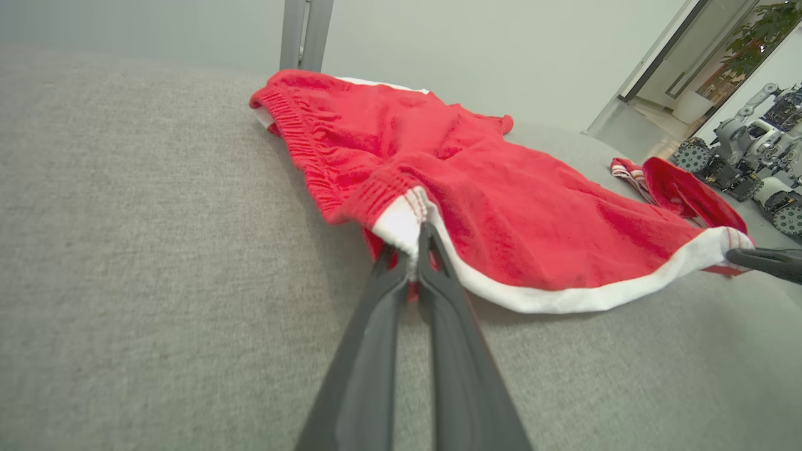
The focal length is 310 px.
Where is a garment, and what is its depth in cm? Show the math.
Position in the image: (561, 248)
Edge pixels: (250, 105), (672, 279)
Size in the image = √((672 − 250)² + (279 − 105)²) = 456 px
True size ≈ 31.0 cm
Distance = focal length × true size / size in the image = 310 × 31.0 / 456 = 21.1 cm
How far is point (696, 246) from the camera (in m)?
0.203
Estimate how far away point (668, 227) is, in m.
0.211
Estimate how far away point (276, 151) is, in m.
0.197
